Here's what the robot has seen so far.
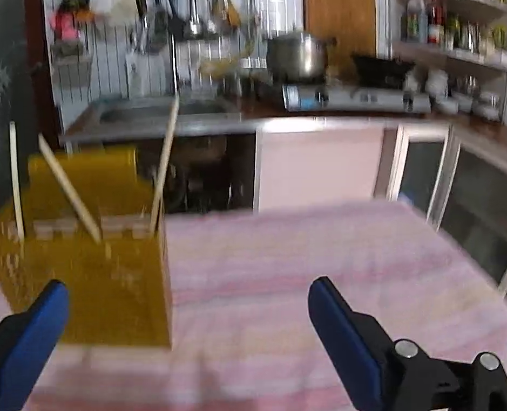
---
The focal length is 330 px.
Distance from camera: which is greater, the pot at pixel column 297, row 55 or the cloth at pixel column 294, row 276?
The pot
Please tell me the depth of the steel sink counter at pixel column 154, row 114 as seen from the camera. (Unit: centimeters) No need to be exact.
Roughly 107 cm
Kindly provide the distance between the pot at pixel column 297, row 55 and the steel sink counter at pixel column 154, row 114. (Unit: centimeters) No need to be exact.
Roughly 56 cm
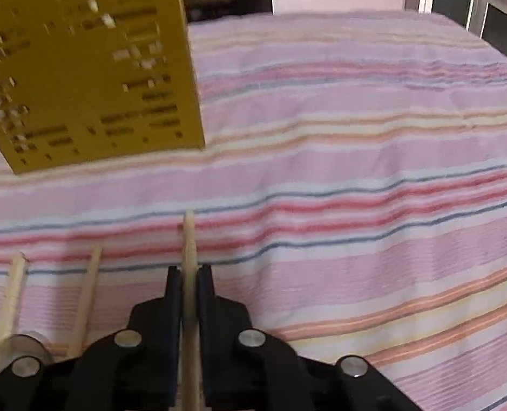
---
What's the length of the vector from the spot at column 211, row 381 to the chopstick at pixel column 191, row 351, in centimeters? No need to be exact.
Roughly 4 cm
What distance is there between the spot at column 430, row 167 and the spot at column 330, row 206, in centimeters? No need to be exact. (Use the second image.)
Roughly 8 cm
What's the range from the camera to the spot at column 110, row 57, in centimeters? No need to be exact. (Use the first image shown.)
Roughly 126 cm
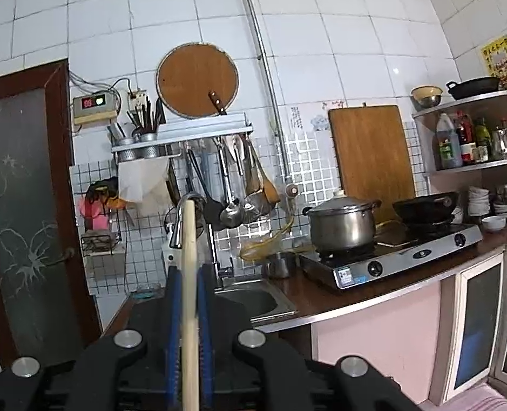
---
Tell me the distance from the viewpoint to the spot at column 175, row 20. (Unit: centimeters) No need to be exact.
Roughly 139 cm
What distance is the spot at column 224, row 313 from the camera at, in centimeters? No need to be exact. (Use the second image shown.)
Roughly 9 cm
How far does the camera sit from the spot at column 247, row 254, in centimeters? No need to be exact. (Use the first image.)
Roughly 41 cm
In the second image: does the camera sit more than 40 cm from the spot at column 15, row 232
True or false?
False
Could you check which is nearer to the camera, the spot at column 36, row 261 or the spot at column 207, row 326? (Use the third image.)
The spot at column 207, row 326
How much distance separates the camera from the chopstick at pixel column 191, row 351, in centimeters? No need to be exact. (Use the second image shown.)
Roughly 11 cm
